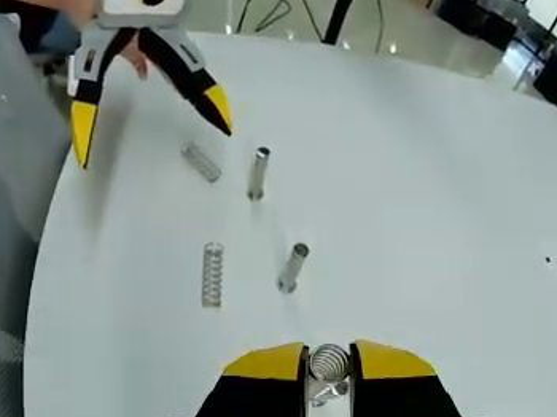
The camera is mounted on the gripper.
Estimate the true distance between the spot at (338,161) and the spot at (215,253). Answer in a sentence.
The distance is about 18.3cm.

Of the spot at (338,161) and the spring @ (330,365), is the latter farther from the camera? (Y/N)
N

How far from the camera would you say the spot at (502,194) is? Answer in a sentence.
It's roughly 41.0cm from the lens.

distance from camera to the spot at (451,206)? Answer in a sentence.
The camera is 37.3cm from the spot at (451,206).

How far does the spot at (218,145) lie from the point of view of this shot? Answer in a sentence.
It's roughly 36.2cm from the lens.

Could you check if the spot at (215,253) is closer to the camera than 13cm? (Y/N)
N

